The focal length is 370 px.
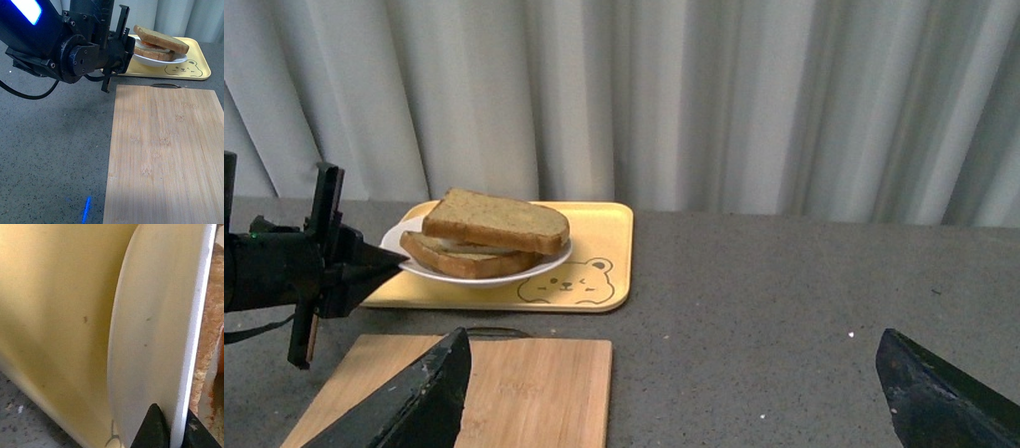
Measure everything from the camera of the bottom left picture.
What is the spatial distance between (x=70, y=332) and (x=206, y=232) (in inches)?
2.92

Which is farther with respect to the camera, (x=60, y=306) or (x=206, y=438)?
(x=60, y=306)

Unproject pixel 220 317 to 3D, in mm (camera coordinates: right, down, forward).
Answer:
(31, -5, 105)

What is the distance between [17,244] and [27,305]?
0.019m

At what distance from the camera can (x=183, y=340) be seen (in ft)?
0.275

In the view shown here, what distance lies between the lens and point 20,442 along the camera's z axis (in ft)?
0.487

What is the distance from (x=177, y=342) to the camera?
8.6cm

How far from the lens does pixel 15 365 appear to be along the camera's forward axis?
0.118 meters

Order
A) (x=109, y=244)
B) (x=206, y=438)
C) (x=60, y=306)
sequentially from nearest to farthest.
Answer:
(x=206, y=438), (x=60, y=306), (x=109, y=244)

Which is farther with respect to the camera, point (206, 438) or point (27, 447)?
point (27, 447)

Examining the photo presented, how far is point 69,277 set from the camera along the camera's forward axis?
5.55 inches

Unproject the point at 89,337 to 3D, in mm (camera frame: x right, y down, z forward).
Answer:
(-9, 1, 157)

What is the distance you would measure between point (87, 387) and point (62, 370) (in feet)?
0.077

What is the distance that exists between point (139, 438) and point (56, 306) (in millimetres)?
68

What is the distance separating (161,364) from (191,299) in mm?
20

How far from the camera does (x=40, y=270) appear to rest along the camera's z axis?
12.7cm

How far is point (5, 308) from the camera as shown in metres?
0.113

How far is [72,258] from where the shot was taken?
14.1cm

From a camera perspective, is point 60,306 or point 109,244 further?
point 109,244

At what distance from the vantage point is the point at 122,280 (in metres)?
0.130

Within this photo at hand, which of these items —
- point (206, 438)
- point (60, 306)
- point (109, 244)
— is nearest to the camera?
point (206, 438)

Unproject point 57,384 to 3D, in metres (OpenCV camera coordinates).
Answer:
(-0.021, 0.018, 0.141)
